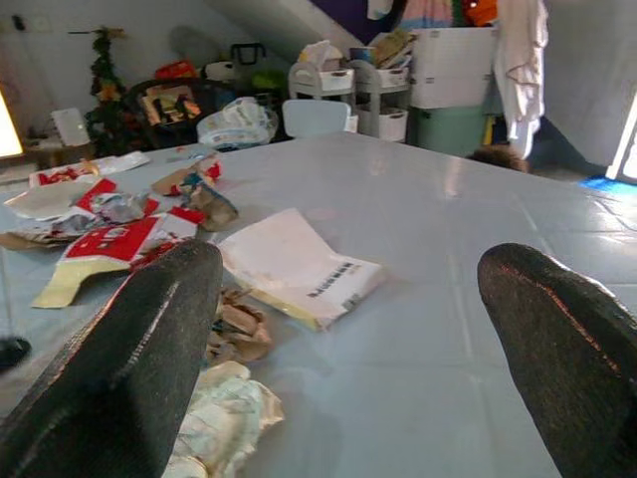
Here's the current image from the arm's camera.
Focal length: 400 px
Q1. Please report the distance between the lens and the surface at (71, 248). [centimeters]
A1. 40.8 cm

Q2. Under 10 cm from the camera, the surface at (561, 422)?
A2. yes

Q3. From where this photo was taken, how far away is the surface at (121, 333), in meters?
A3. 0.062 m

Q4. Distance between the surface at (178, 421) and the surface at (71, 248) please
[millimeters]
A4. 400 mm

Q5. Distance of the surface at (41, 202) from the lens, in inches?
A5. 21.7 in

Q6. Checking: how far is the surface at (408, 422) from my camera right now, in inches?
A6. 9.6 in

